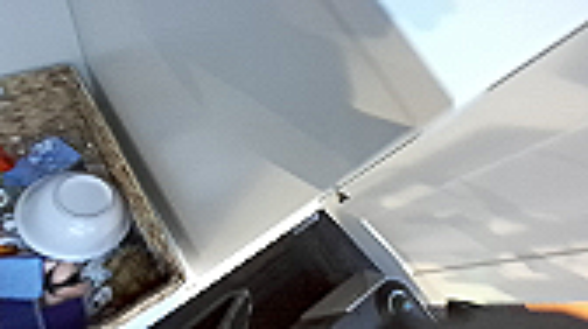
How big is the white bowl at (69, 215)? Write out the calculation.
Real span ≈ 15.9 cm
Endpoints: (40, 186), (105, 250)
Span in pixels = √((105 - 40)² + (250 - 186)²) = 91 px
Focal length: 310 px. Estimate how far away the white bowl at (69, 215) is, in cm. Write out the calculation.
Depth = focal length × real span / span in pixels = 310 × 15.9 / 91 = 54.2 cm
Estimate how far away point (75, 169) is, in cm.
64.7
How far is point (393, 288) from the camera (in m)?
0.677
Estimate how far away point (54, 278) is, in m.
0.552
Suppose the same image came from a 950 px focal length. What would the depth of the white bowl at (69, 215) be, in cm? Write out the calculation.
Depth = focal length × real span / span in pixels = 950 × 15.9 / 91 = 166.0 cm
